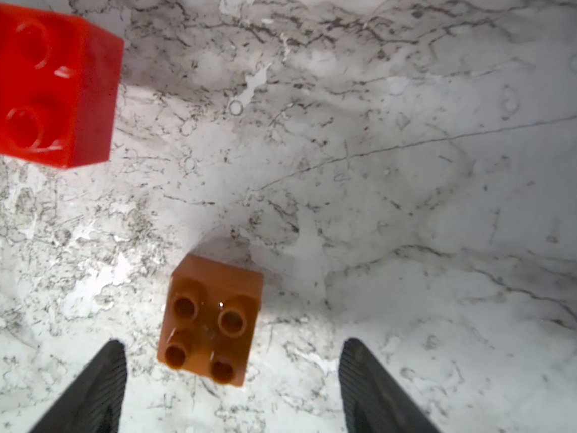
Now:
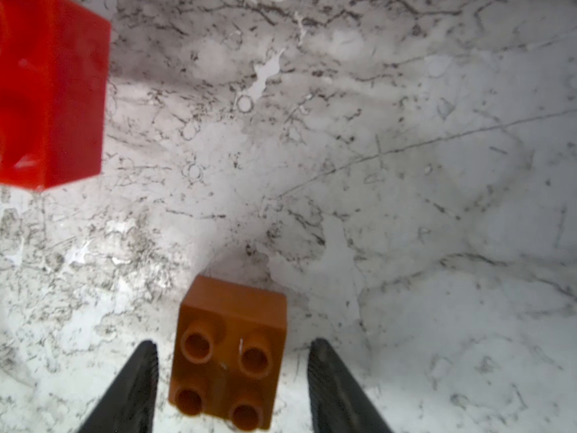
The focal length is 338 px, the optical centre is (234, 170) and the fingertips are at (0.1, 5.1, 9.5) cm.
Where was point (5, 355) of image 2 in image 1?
[12, 319]
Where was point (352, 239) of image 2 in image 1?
[322, 228]
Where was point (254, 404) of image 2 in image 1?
[229, 361]
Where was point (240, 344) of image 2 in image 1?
[221, 309]
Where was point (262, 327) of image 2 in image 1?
[240, 295]
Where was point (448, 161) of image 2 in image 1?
[404, 166]
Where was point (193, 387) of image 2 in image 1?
[178, 344]
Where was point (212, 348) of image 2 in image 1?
[197, 310]
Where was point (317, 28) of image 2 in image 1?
[299, 48]
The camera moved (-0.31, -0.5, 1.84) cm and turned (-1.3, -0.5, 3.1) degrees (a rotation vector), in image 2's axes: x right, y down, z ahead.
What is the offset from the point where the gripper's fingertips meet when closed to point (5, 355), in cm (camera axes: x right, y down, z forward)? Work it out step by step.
Match in image 1: (12, 319)
Lens distortion: small
Without the rotation = (12, 319) rotated by (1.3, 0.5, -3.1) degrees = (26, 321)
Disparity in y = 321 - 355 = -34 px
Pixels from centre = 321 - 170 = 151 px
Depth = (focal length * move down - pixels from centre * move ahead) / disparity = (338 * (-0.5) - 151 * 1.84) / (-34) = (-169 - 277.84) / (-34) = -446.84 / (-34) = 13.1 cm
Right of the camera ~ -8.9 cm
Down from the camera ~ 6.7 cm
From the fingertips = (right, down, depth) - fingertips = (-8.9, 6.7, 13.1) - (0.1, 5.1, 9.5) = (-9.0, 1.6, 3.6) cm
Between the fingers? no
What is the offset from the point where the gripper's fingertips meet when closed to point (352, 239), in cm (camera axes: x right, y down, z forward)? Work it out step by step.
Match in image 1: (322, 228)
Lens distortion: small
Without the rotation = (322, 228) rotated by (1.3, 0.5, -3.1) degrees = (328, 215)
Disparity in x = 328 - 352 = -24 px
Pixels from centre = 328 - 234 = 94 px
Depth = (focal length * move right - pixels from centre * move ahead) / disparity = (338 * (-0.31) - 94 * 1.84) / (-24) = (-104.78 - 172.96) / (-24) = -277.74 / (-24) = 11.6 cm
Right of the camera ~ 4.1 cm
Down from the camera ~ 2.2 cm
From the fingertips = (right, down, depth) - fingertips = (4.1, 2.2, 11.6) - (0.1, 5.1, 9.5) = (4.0, -2.9, 2.1) cm
Between the fingers? no
